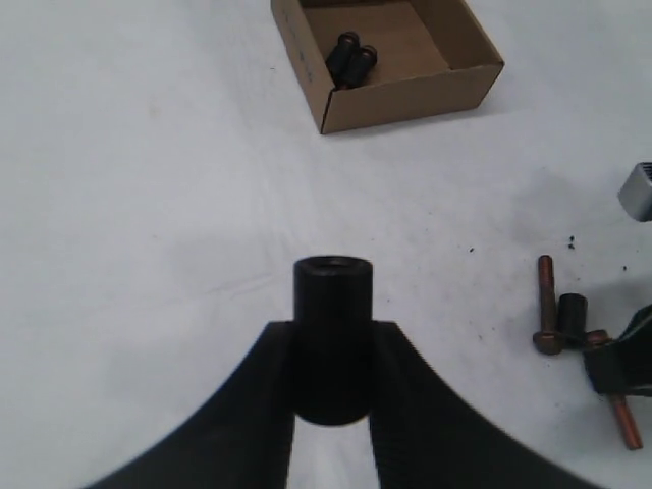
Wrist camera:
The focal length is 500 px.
**Question:** What distance is there between the black held sleeve at x=334, y=307 and the surface at x=22, y=202, in inches? Number only.
**Answer:** 11.7

**Question:** Which of the surface at x=154, y=224 and the black held sleeve at x=334, y=307 is at the front, depth-wise?
**Answer:** black held sleeve at x=334, y=307

**Question:** Next, the distance between the surface at x=352, y=148 and the surface at x=154, y=224. Answer in inches. Number only.
**Answer:** 6.3

**Question:** Distance, the surface at x=232, y=416 to the surface at x=14, y=375, in inches? Number only.
**Answer:** 10.2

